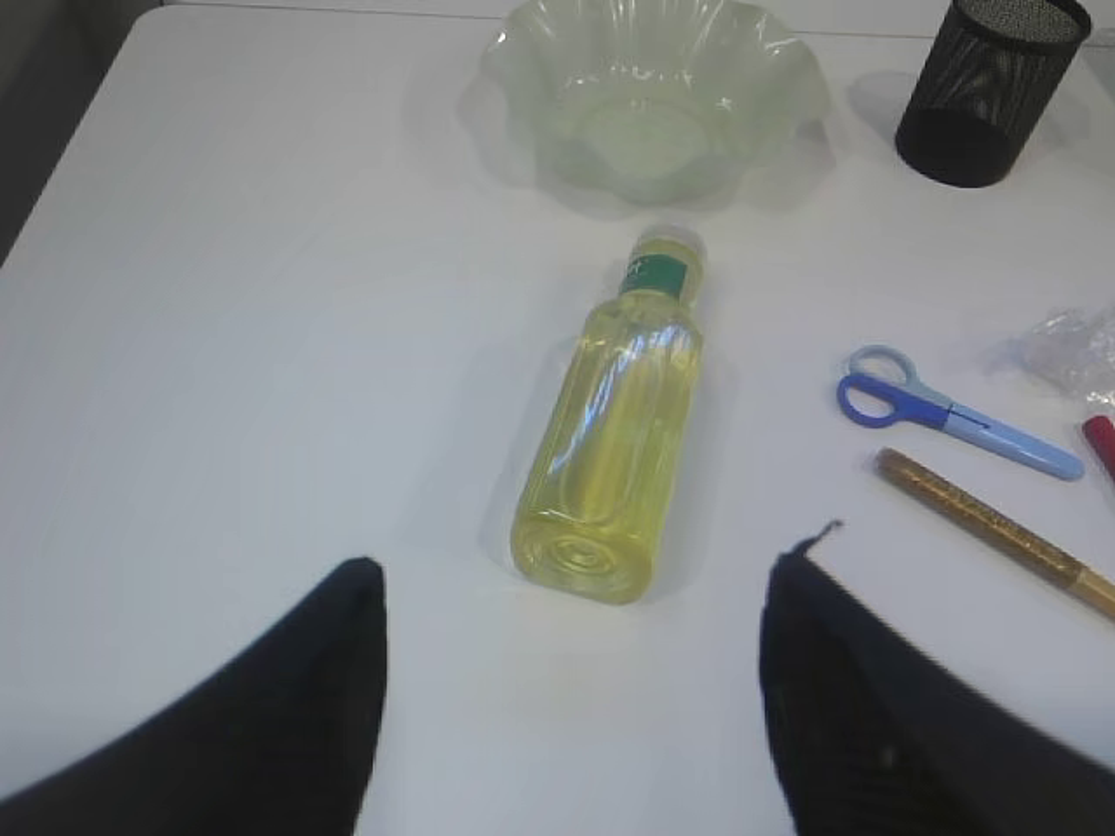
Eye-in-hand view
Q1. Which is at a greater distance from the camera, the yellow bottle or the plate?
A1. The plate

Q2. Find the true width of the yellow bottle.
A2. ~59 millimetres

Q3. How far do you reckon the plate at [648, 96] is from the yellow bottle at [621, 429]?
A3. ~335 millimetres

